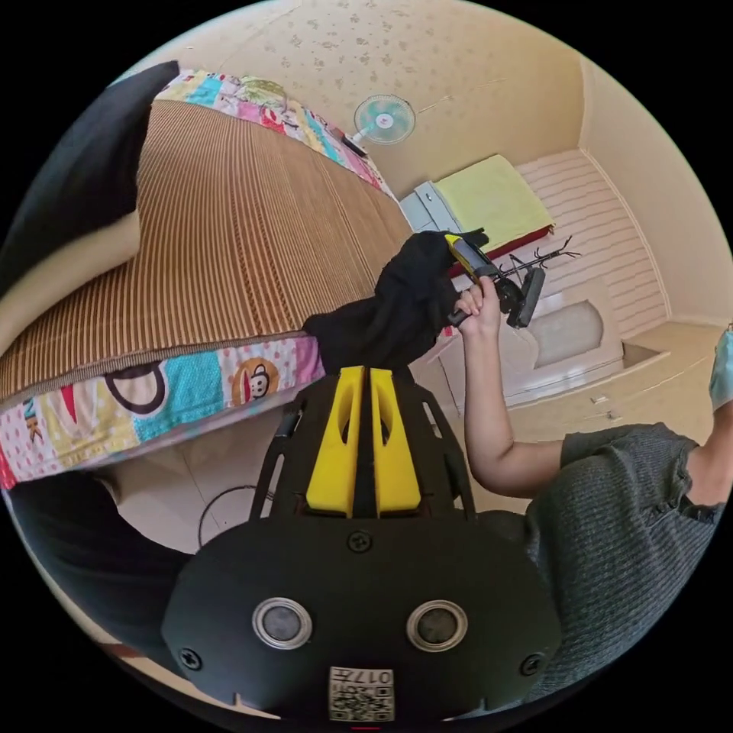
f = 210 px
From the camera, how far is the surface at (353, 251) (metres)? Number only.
0.56
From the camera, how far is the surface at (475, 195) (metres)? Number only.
1.52
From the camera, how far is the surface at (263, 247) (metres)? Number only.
0.32
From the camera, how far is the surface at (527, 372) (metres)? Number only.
2.06
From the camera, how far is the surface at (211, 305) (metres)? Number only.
0.23
